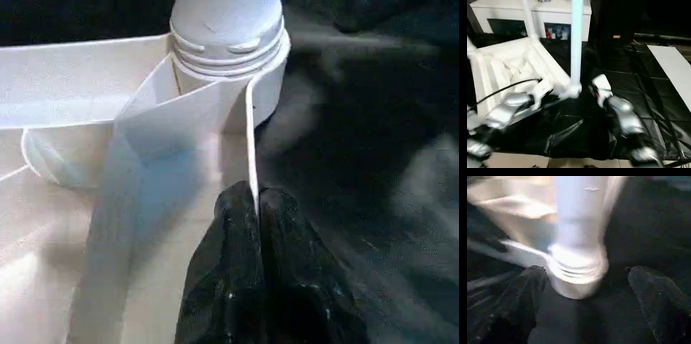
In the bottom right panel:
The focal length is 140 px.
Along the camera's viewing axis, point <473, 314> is 16.2 centimetres out.
